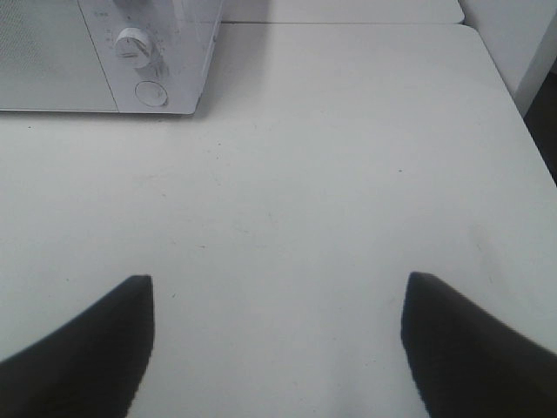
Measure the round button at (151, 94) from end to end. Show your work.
Real size ≈ 3.5 cm
Opposite edges: (136, 94), (166, 94)
Apparent size = 166 − 136 = 30 px
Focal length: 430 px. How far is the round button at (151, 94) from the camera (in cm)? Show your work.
Distance from the camera = focal length × real size / apparent size = 430 × 3.5 / 30 = 50.2 cm
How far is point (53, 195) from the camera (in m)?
0.47
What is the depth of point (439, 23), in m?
0.69
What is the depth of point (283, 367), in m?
0.35
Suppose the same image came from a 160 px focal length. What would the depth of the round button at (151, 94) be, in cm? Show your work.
Distance from the camera = focal length × real size / apparent size = 160 × 3.5 / 30 = 18.7 cm
